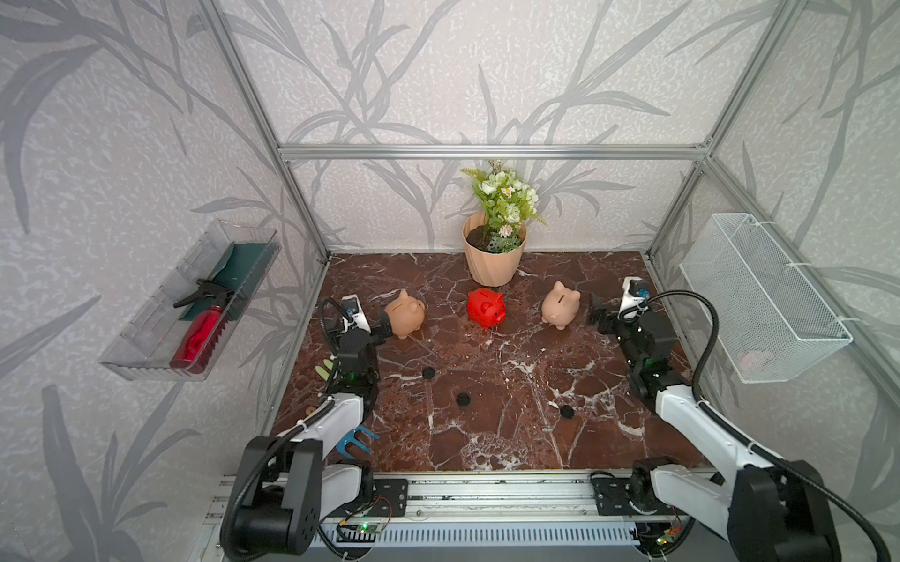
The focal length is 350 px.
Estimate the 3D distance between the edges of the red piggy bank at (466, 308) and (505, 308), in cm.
11.1
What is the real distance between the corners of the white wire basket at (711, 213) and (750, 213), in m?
0.093
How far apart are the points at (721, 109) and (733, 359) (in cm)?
63.4
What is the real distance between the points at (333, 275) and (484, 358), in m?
0.592
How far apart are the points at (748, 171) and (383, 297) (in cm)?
105.3
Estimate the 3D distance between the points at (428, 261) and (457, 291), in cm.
17.0
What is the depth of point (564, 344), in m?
0.998
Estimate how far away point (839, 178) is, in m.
0.646
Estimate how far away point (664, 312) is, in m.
1.076
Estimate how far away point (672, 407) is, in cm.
56.9
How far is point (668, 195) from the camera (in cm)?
110.3
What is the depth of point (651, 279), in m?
1.164
